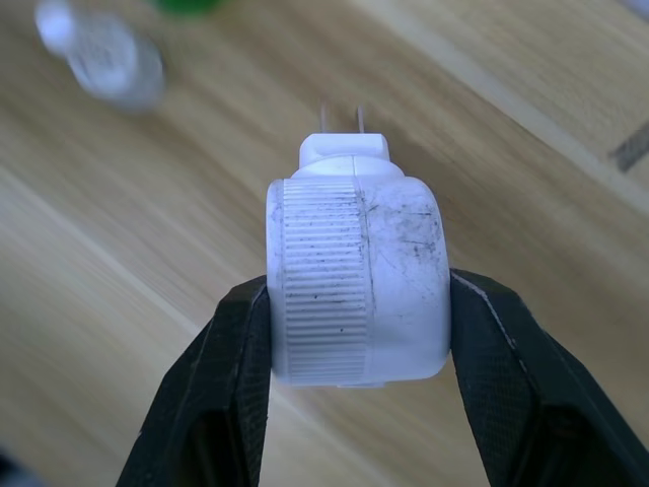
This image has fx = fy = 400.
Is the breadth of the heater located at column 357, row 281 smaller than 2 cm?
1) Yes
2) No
2) No
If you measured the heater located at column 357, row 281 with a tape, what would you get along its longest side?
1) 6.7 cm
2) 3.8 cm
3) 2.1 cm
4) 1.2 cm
1) 6.7 cm
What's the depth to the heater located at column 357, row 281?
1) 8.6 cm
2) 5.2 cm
1) 8.6 cm
